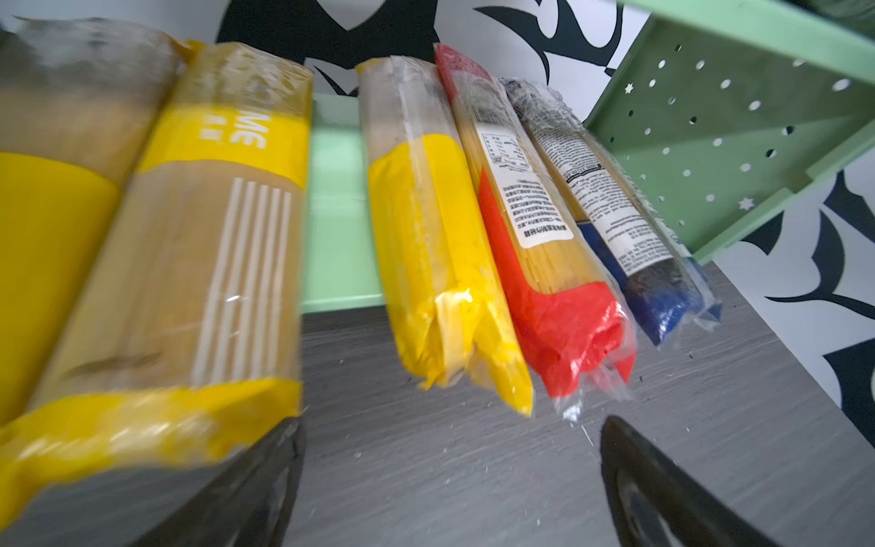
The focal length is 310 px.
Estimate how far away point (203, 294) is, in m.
0.116
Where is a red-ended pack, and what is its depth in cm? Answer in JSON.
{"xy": [575, 329], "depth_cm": 14.7}
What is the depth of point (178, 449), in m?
0.094
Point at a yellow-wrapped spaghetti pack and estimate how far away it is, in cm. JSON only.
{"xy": [442, 286], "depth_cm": 13.4}
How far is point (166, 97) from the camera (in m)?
0.192
